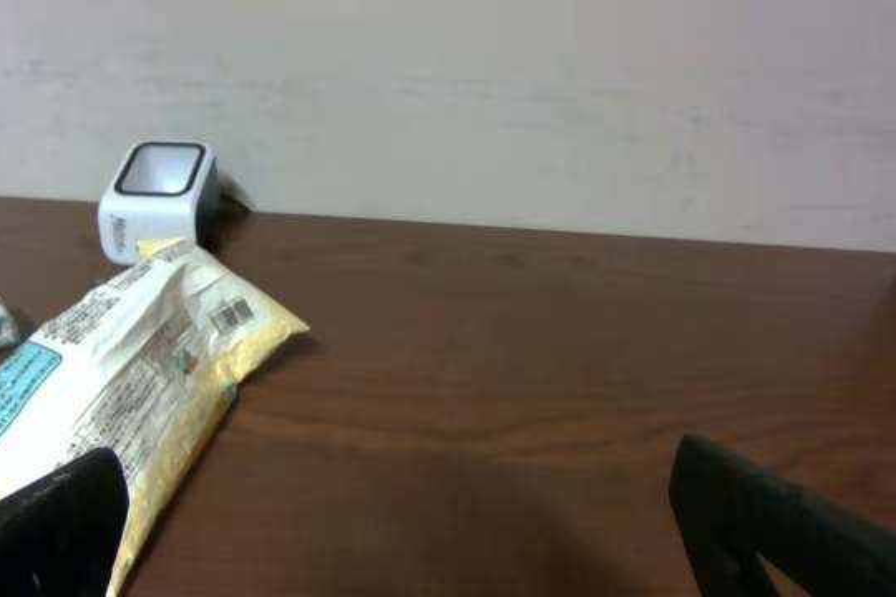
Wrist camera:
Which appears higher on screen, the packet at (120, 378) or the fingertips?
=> In the image, the packet at (120, 378) appears higher than the fingertips.
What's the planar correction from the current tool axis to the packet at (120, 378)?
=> The gripper should go 0.137 m to the left and 0.081 m down.
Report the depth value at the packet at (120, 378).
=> Somewhere near 0.273 m.
